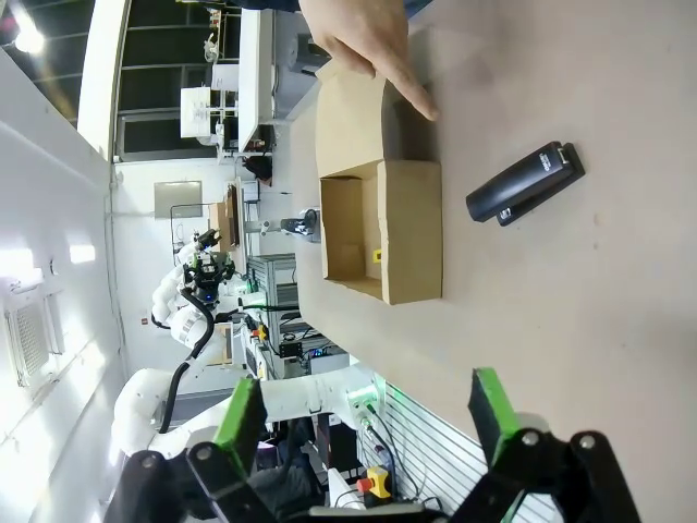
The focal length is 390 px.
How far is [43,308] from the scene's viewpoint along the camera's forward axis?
260.6 centimetres

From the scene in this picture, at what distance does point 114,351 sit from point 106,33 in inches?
205.20

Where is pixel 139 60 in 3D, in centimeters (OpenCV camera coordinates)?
(-355.3, -358.3, 538.8)

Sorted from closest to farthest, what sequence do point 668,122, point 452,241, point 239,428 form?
point 239,428
point 668,122
point 452,241

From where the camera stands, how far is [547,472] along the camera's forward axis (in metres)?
0.085

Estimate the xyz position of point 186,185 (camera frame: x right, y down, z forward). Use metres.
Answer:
(-2.581, -1.356, 5.841)

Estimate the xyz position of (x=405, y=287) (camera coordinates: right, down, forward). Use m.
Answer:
(0.073, 0.021, 0.494)

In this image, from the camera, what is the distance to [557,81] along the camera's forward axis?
1.001ft

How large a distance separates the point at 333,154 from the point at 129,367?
6.375 metres

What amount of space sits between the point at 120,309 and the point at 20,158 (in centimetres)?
380.7

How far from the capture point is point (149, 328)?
5.756m

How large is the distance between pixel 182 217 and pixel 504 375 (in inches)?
243.93

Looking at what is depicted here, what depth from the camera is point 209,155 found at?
5.977m

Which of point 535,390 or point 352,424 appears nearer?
point 535,390

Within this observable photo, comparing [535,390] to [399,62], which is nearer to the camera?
[399,62]

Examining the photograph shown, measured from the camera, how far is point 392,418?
958 millimetres

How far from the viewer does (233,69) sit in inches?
173.83

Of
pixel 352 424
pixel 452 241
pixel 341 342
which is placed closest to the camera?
pixel 452 241

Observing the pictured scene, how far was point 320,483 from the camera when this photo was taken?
2351 millimetres

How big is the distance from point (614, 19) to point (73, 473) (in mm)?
3970

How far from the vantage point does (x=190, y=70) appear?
5.730m

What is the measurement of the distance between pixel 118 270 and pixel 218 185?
213.4cm

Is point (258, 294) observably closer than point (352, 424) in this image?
No
